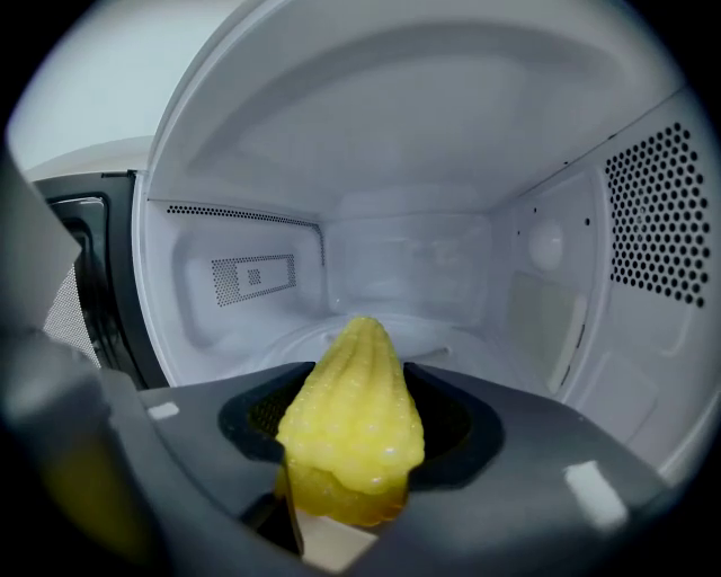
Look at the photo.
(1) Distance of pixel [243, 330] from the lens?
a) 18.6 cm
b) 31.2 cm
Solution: a
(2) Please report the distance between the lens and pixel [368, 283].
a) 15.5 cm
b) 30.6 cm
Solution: b
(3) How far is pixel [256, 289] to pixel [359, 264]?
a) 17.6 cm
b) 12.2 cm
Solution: a
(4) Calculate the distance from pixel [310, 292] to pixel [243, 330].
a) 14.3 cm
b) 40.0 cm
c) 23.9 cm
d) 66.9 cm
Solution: a
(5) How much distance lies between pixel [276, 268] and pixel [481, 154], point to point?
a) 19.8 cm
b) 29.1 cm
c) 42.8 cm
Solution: b
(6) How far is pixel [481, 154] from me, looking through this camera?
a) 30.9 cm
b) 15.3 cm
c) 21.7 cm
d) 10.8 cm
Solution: d
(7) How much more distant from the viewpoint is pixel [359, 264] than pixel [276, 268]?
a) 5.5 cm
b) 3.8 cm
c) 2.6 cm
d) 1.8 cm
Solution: a
